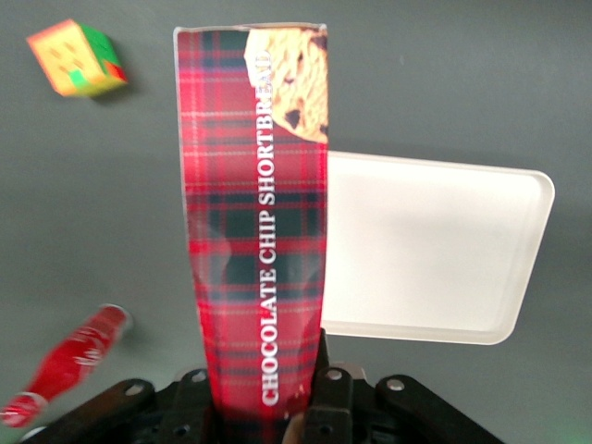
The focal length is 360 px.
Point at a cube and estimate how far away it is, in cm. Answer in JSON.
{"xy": [77, 57], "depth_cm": 38.6}
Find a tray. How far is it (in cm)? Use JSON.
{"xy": [435, 240], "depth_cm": 51.2}
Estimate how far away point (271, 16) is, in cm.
42.7
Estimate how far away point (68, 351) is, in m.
0.421
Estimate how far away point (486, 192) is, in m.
0.490
